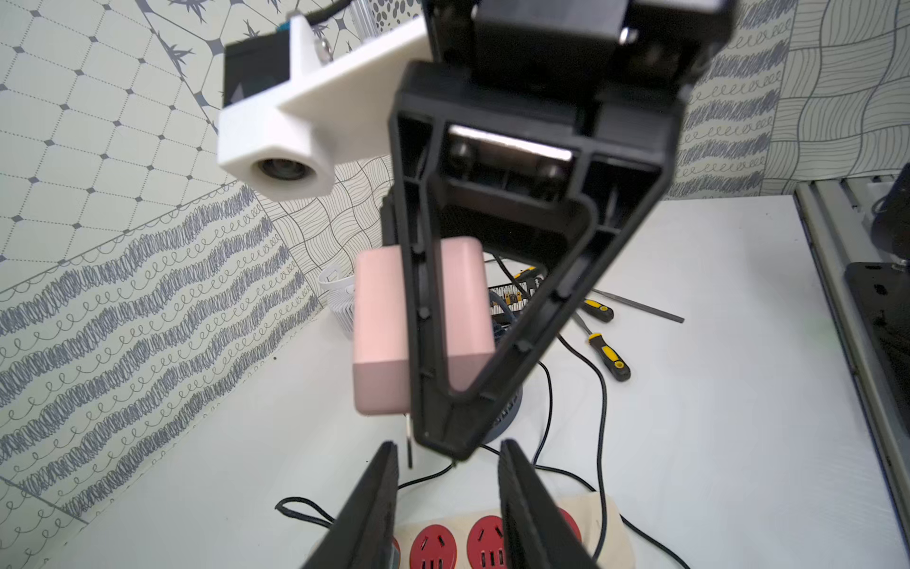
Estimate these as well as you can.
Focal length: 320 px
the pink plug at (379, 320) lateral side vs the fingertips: left
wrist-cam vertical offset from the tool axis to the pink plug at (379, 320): up: 3 cm
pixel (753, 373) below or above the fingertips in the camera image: above
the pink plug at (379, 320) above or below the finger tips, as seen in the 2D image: above
